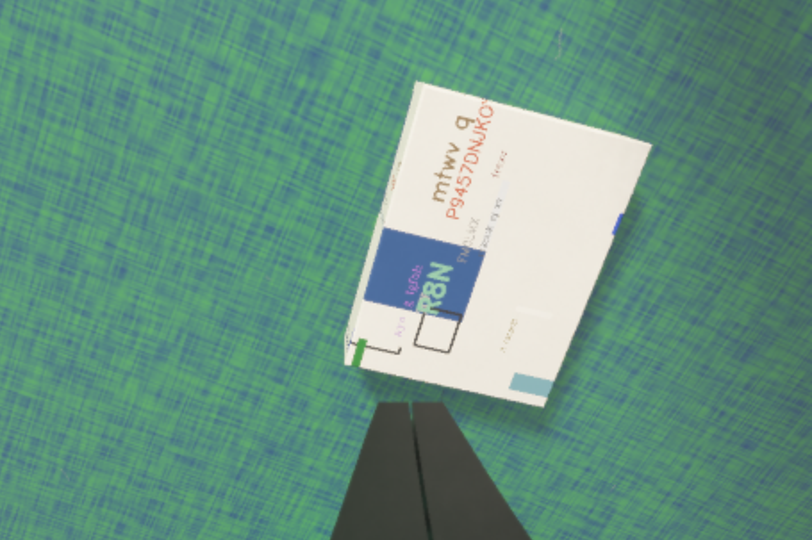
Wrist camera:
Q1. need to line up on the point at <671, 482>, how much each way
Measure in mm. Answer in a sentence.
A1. The offset is 122 mm right and 94 mm down.

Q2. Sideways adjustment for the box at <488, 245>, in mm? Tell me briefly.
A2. Just about 29 mm right.

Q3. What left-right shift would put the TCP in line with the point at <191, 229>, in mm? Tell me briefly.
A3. From here, 74 mm left.

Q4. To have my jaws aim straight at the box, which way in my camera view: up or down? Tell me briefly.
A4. Up in the wrist-cam view.

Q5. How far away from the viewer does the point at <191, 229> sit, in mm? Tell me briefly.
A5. About 200 mm.

